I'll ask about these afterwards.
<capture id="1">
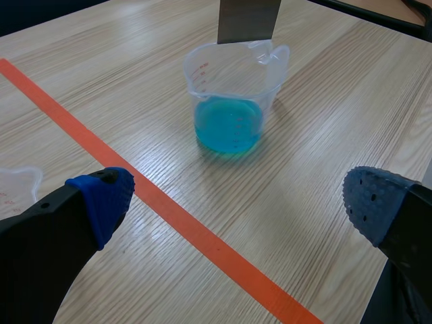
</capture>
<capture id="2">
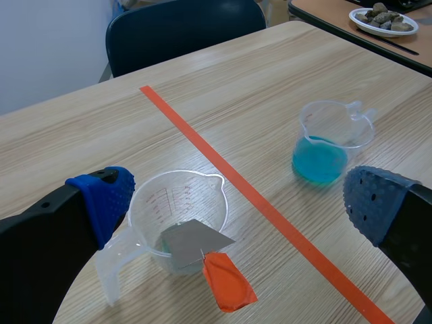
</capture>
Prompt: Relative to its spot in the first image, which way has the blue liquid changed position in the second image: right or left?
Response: right

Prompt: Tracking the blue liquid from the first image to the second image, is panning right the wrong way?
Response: no

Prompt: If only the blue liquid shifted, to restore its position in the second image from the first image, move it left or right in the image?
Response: right

